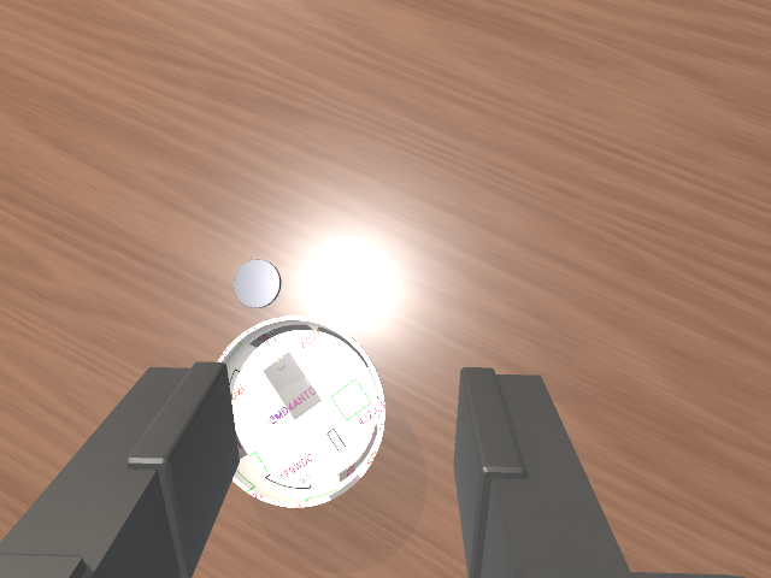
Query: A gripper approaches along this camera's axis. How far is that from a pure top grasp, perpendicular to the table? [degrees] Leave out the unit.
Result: 11
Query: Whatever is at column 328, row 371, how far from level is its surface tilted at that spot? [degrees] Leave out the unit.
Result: 0
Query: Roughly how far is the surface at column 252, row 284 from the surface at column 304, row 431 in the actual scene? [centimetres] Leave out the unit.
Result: 8
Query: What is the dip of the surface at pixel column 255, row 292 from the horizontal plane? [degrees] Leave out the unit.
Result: 0
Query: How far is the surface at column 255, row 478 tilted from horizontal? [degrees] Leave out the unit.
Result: 72
